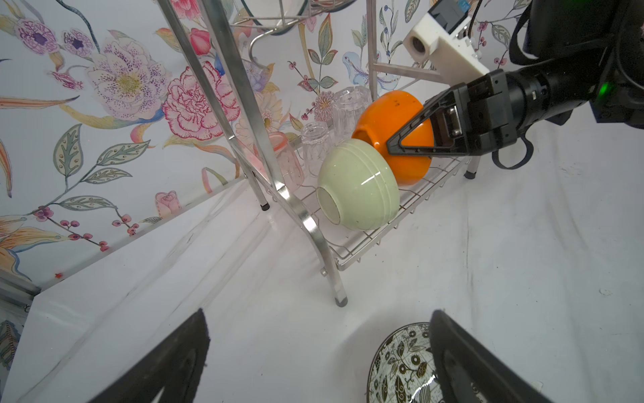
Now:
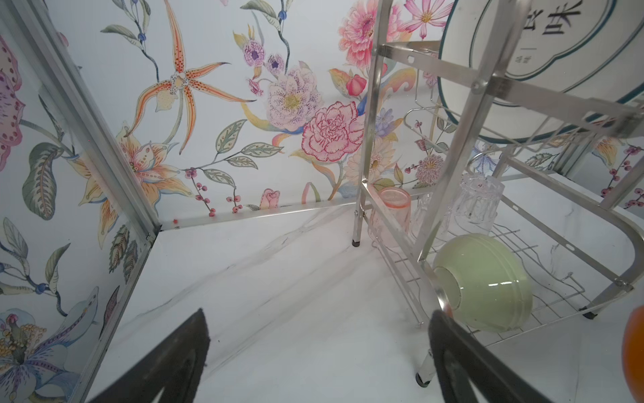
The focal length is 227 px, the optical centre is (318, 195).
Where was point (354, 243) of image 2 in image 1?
[263, 207]
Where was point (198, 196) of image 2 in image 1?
[73, 236]
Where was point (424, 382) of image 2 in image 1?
[341, 301]
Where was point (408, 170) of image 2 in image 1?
[305, 117]
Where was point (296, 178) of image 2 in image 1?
[186, 168]
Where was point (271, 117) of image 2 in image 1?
[113, 110]
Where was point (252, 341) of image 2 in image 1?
hidden
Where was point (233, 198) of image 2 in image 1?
[122, 220]
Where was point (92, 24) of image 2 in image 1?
out of view
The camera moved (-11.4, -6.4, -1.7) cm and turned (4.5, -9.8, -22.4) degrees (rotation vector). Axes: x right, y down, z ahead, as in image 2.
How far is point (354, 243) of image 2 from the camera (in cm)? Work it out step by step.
Match in image 1: (263, 207)
Lens distortion: small
Corrected for the turn = (263, 207) rotated by (-4.5, 9.8, 22.4) degrees = (298, 210)
Disparity in x = 298 - 354 = -56 px
Pixels from centre = 298 - 318 = -20 px
Depth = (focal length · move right - pixels from centre · move ahead) / disparity = (227 · (-11.4) - (-20) · (-1.7)) / (-56) = (-2587.8 - 34) / (-56) = -2621.8 / (-56) = 46.8 cm
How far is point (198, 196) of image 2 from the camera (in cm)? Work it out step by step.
Match in image 1: (73, 236)
Lens distortion: small
Corrected for the turn = (73, 236) rotated by (-4.5, 9.8, 22.4) degrees = (143, 171)
Disparity in x = 143 - 198 = -55 px
Pixels from centre = 143 - 318 = -175 px
Depth = (focal length · move right - pixels from centre · move ahead) / disparity = (227 · (-11.4) - (-175) · (-1.7)) / (-55) = (-2587.8 - 297.5) / (-55) = -2885.3 / (-55) = 52.5 cm
